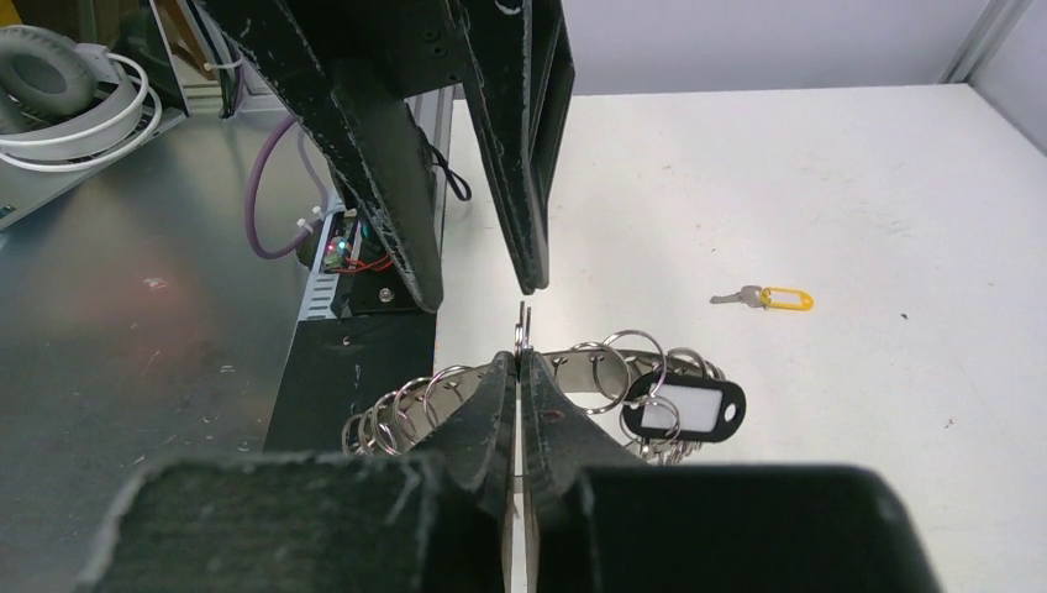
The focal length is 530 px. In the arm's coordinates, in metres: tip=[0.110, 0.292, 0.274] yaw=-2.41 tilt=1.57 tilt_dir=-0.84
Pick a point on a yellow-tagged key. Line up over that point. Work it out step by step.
Yellow-tagged key: at (790, 299)
Where the gripper would land: (530, 579)
Error right in the picture ~ 0.242 m
Error up in the picture ~ 0.231 m
Picture right, in the arm's axes = (cos(yaw), sin(yaw)) = (cos(-2.41), sin(-2.41)) = (-0.744, -0.668)
Picture up, in the arm's axes = (-sin(yaw), cos(yaw)) = (0.668, -0.744)
Move = error right * picture right + error up * picture up = 0.242 * (-0.744, -0.668) + 0.231 * (0.668, -0.744) = (-0.026, -0.334) m
New position = tip + move = (0.110, 0.292) + (-0.026, -0.334) = (0.084, -0.042) m
Length of the move = sqrt((-0.026)**2 + (-0.334)**2) = 0.335 m
Lined up before moving (within 0.02 m)? 0.335 >= 0.02, so no
